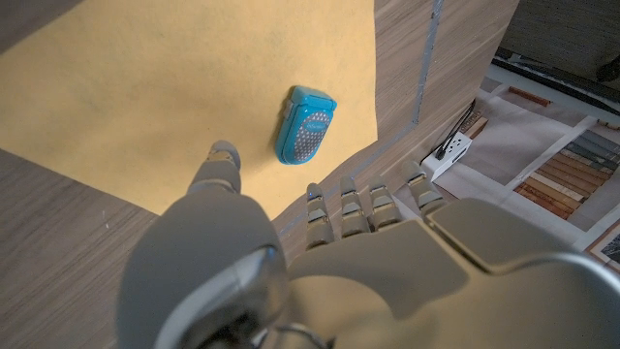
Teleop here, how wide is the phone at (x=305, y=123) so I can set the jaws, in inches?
2.1in

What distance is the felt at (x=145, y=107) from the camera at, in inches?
6.7in

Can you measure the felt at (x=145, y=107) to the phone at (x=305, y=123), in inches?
5.7in

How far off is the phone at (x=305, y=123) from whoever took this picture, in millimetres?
241mm

